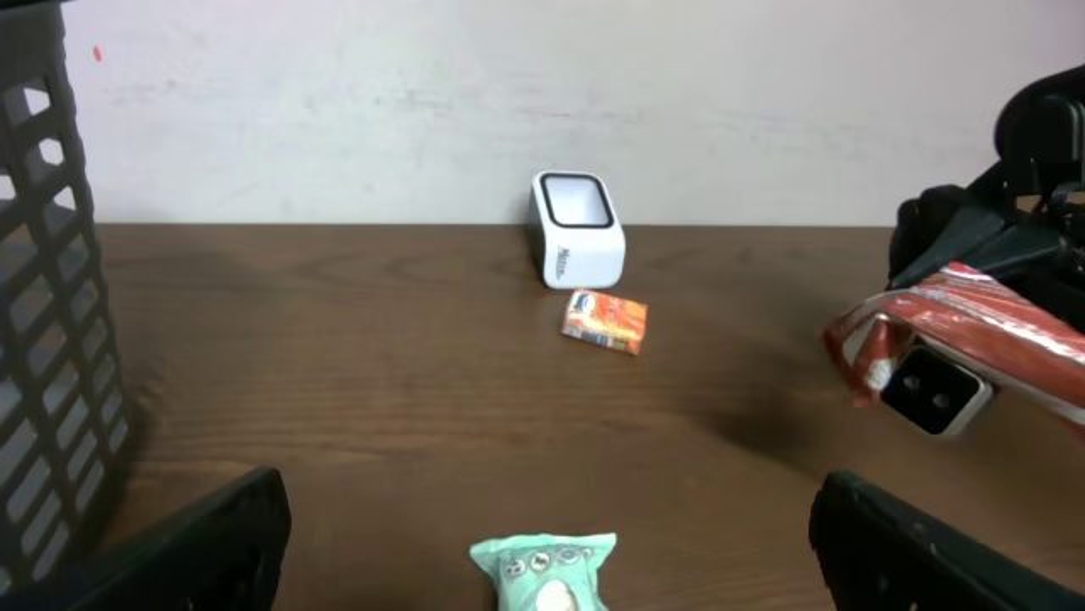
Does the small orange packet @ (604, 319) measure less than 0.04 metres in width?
No.
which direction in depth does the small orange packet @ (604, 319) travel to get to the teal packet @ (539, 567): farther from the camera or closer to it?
closer
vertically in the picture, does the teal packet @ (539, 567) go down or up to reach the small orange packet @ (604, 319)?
up
